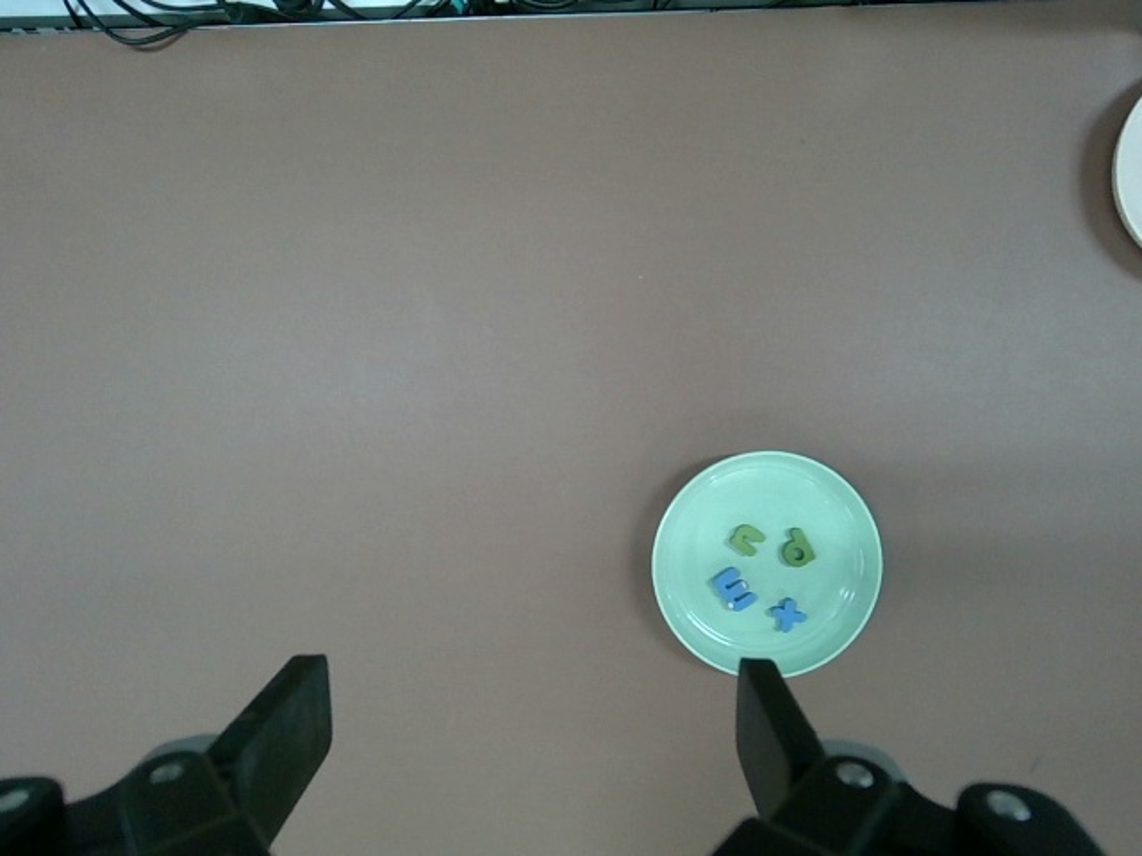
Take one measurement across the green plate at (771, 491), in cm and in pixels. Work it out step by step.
True size ≈ 19.9 cm
Edge pixels: (652, 559), (882, 566)
Size in pixels = √((882 - 652)² + (566 - 559)²) = 230 px
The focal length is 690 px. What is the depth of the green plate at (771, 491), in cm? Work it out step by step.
Depth = focal length × true size / size in pixels = 690 × 19.9 / 230 = 59.7 cm
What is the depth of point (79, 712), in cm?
63.9
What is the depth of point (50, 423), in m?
0.632
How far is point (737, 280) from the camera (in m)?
0.619
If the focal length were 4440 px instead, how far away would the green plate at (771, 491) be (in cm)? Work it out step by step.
Depth = focal length × true size / size in pixels = 4440 × 19.9 / 230 = 384.2 cm
